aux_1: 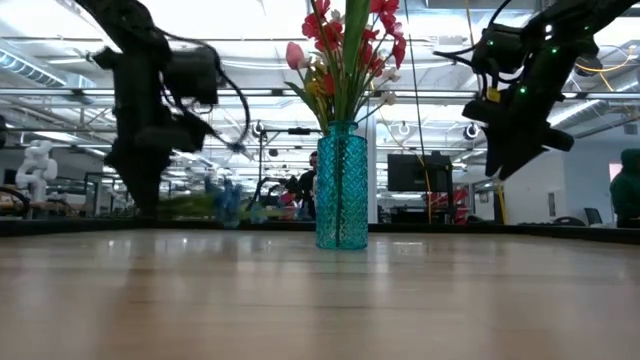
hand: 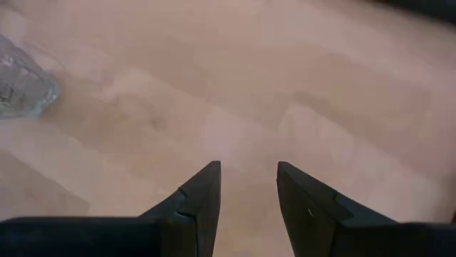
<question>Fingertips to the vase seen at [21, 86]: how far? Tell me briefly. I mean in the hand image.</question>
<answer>Around 0.224 m to the vase seen at [21, 86].</answer>
